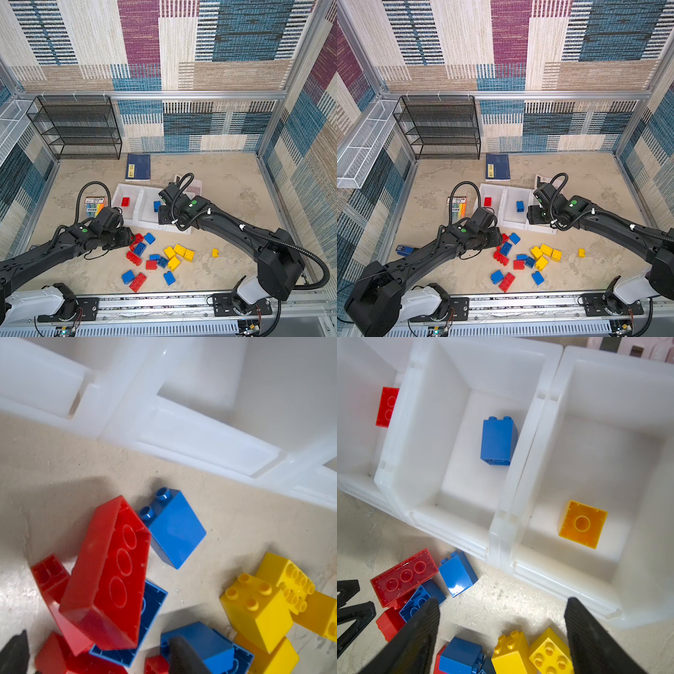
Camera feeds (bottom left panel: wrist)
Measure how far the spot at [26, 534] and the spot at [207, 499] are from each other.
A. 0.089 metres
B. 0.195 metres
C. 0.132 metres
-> C
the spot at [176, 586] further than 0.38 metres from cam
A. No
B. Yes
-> A
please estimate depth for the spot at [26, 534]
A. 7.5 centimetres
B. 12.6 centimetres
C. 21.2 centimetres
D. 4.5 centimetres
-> B
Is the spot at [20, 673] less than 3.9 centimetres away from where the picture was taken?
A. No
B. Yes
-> A
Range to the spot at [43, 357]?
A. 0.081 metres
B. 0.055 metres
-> A
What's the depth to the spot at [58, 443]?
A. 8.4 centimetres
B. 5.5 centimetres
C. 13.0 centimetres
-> C
